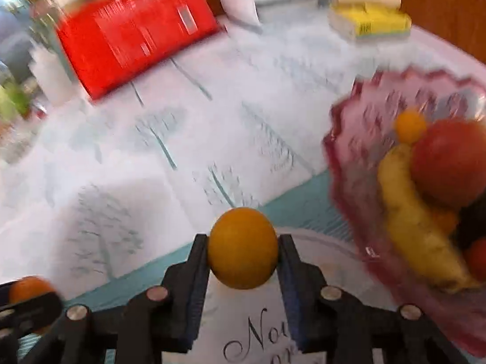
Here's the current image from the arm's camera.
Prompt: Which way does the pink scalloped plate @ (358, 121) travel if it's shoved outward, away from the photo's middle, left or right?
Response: right

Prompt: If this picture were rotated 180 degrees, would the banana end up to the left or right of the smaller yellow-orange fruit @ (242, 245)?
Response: left

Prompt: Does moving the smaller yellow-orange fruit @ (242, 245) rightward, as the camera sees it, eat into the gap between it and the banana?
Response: yes

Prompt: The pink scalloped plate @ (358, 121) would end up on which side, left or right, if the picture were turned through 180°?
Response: left

